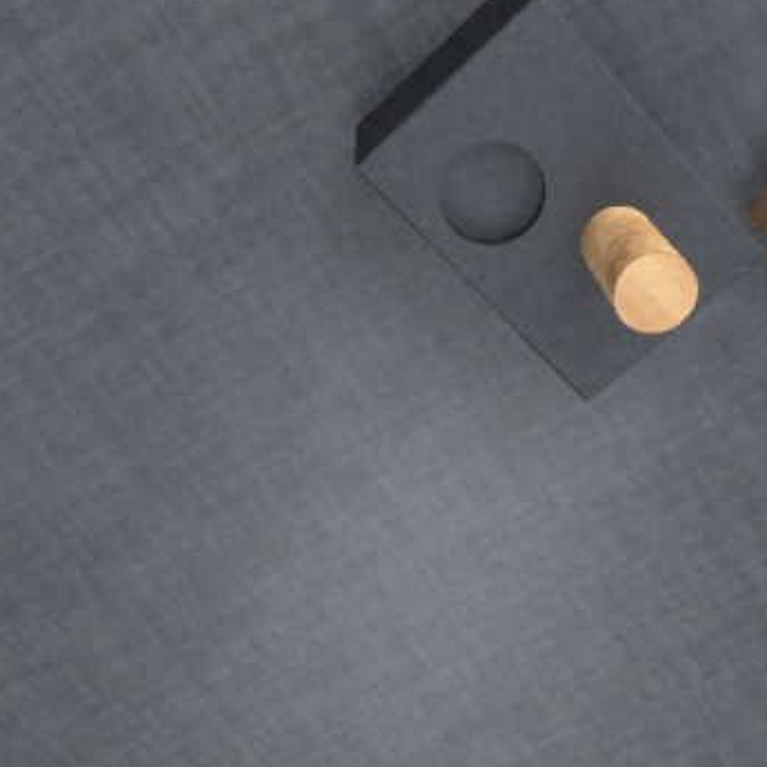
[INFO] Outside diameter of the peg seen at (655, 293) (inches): 0.6 inches
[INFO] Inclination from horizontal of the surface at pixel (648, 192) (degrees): 0°
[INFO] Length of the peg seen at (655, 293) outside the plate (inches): 1.2 inches
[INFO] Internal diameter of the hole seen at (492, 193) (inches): 0.9 inches
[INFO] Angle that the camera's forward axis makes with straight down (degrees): 25°
